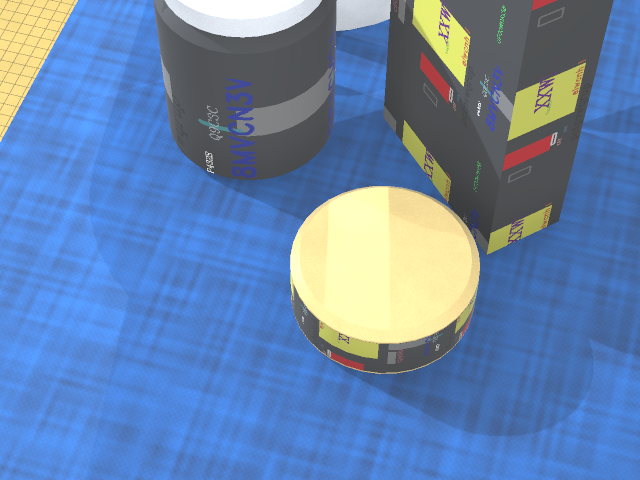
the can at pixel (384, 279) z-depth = 609 millimetres
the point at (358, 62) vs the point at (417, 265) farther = The point at (358, 62)
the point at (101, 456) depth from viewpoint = 598 millimetres
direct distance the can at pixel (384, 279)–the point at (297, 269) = 39 millimetres
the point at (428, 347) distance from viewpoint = 607 millimetres
